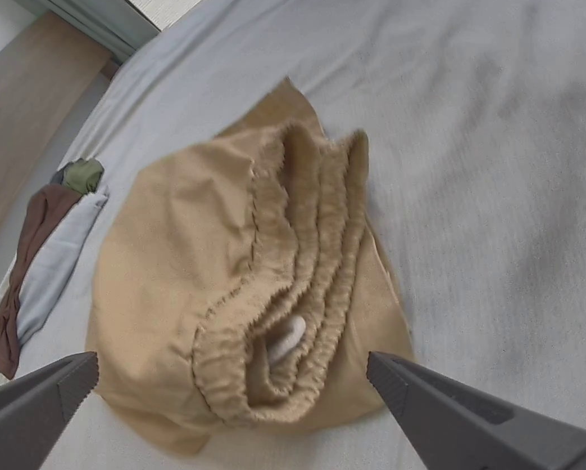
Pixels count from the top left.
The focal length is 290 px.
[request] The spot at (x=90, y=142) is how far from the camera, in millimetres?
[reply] approx. 651 millimeters
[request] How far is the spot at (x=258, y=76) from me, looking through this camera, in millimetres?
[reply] approx. 308 millimeters
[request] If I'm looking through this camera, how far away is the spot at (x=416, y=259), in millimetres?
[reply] approx. 143 millimeters
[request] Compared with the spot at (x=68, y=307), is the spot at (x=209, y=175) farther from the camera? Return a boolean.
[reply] false
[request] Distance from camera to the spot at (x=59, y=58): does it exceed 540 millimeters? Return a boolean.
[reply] true
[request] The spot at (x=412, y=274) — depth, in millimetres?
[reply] approx. 141 millimeters
